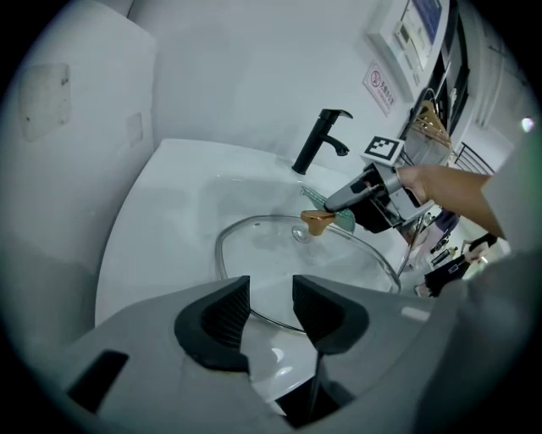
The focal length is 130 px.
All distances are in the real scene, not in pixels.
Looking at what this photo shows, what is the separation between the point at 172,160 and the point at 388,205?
38.5 cm

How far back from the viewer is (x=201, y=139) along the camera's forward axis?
11.03 inches

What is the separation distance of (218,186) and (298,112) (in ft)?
1.037

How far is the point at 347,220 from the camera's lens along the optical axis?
0.196 m

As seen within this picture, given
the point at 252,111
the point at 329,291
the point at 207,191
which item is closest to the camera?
the point at 329,291

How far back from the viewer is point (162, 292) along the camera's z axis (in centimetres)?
8.0

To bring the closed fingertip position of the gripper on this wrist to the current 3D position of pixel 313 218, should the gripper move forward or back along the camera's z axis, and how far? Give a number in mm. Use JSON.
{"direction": "forward", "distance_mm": 70}

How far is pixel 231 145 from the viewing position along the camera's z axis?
0.292 metres

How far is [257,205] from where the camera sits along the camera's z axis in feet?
0.987

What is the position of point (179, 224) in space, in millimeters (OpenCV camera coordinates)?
(-105, 10, 129)

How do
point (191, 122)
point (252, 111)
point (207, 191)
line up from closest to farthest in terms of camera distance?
point (207, 191) < point (191, 122) < point (252, 111)

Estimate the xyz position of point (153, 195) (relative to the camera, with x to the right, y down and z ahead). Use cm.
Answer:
(-15.2, -2.6, 13.0)

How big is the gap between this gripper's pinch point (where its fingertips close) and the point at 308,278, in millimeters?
26

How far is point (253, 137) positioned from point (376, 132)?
0.571 meters

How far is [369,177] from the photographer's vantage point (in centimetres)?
17.8

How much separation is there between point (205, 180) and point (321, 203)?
21.0cm

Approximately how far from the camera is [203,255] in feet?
0.429

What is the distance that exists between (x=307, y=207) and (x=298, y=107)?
30.0 cm

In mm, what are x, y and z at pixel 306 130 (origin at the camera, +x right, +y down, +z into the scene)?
(114, -272, 359)

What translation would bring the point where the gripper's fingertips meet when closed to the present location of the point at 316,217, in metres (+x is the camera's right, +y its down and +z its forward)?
(0.058, -0.051, 0.071)

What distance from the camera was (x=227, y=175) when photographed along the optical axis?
0.746ft

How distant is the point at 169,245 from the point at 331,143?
0.344 meters

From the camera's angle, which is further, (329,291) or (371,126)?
(371,126)

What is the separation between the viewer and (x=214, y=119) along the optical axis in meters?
0.257

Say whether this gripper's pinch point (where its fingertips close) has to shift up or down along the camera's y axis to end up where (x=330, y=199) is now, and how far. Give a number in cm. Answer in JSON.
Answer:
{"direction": "up", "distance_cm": 8.2}

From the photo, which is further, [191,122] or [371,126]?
[371,126]

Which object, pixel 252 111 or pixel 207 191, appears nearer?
pixel 207 191
